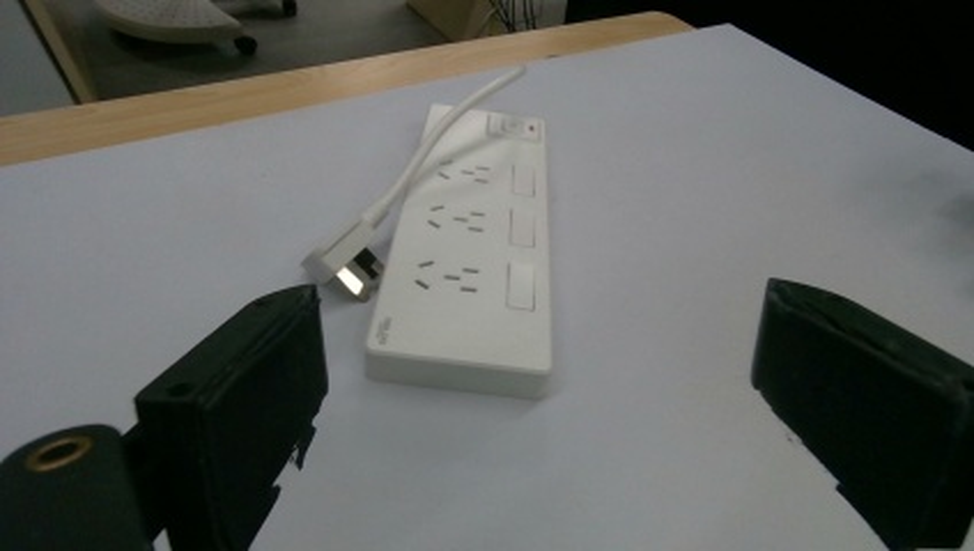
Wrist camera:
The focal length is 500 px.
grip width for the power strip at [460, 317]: 0.083 metres.
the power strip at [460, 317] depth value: 0.239 metres.
